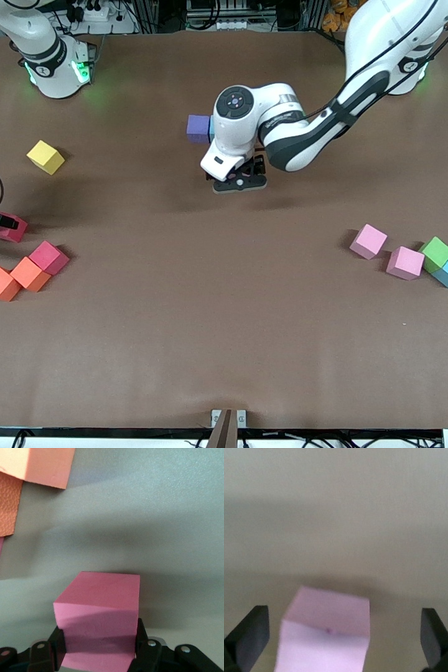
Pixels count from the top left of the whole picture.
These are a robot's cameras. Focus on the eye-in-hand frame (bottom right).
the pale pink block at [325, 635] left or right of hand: left
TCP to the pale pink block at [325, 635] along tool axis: 0.7cm
